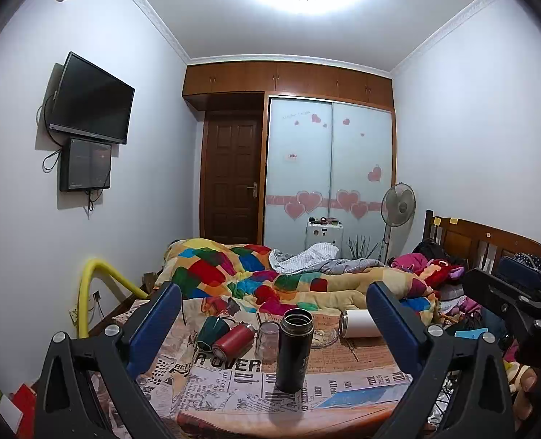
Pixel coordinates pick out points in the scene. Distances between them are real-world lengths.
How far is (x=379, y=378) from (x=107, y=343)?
56.0 centimetres

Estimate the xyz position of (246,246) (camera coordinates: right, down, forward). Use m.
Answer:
(-0.157, 0.180, 1.473)

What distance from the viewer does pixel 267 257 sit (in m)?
1.346

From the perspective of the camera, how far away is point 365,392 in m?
0.348

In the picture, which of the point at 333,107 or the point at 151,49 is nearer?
the point at 151,49

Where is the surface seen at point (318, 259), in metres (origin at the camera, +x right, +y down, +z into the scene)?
(0.276, 0.233, 1.245)

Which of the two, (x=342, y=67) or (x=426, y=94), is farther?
(x=342, y=67)

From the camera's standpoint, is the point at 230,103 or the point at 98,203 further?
the point at 230,103

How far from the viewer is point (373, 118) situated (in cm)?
223.1

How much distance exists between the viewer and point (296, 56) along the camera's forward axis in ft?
6.823

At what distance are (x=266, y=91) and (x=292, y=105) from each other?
34.0 centimetres

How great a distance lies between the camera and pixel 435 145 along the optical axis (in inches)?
58.76

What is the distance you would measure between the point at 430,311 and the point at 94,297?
1910 millimetres

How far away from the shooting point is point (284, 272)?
1.189 m

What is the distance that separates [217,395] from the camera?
353 mm

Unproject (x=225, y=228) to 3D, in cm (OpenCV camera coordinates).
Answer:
(-63.0, 12.7, 311.4)

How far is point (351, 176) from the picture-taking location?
7.700ft

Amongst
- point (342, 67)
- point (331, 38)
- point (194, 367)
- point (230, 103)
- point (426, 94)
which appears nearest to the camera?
point (194, 367)

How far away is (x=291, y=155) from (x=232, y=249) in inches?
54.27

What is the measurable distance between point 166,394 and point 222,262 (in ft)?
2.579

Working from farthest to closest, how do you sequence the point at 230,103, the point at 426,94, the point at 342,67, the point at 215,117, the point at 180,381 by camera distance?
the point at 215,117, the point at 230,103, the point at 342,67, the point at 426,94, the point at 180,381

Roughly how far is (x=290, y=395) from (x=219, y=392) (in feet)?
0.502

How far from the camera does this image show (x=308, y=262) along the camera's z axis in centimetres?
127.5
